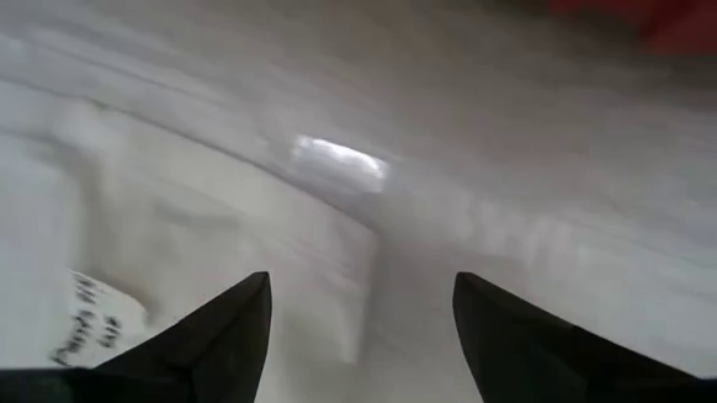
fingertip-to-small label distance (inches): 5.1
